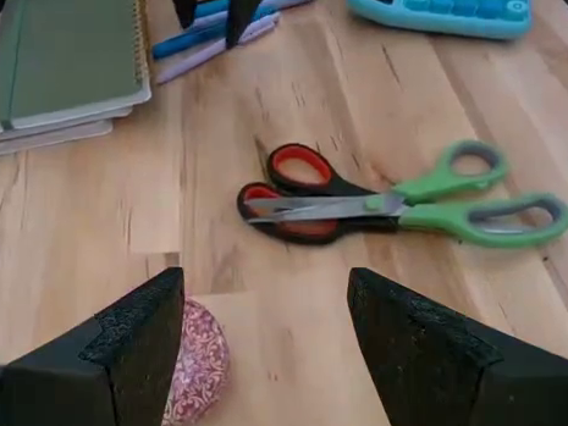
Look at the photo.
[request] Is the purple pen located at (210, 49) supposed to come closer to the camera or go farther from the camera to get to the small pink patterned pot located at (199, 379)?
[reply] Closer.
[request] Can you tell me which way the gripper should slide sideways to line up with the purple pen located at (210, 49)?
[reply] Left.
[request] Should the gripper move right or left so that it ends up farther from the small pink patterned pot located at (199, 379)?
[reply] Right.
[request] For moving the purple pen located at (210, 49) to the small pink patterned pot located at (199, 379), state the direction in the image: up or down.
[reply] Down.
